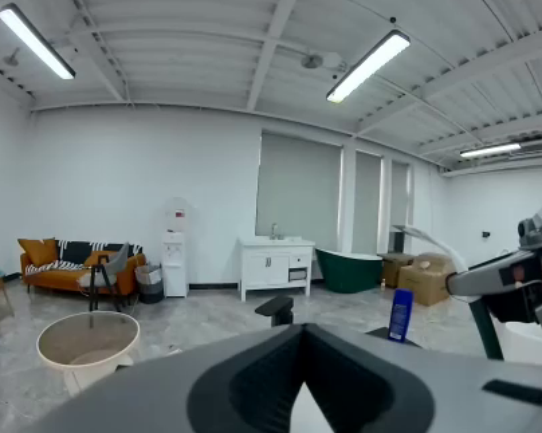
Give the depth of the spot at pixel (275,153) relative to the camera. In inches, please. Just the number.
122
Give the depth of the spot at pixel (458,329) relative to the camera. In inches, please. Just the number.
55
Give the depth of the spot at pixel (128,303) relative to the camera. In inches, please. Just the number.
81
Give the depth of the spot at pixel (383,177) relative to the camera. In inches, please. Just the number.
140
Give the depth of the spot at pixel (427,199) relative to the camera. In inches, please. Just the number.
150
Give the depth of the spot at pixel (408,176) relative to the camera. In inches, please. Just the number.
147
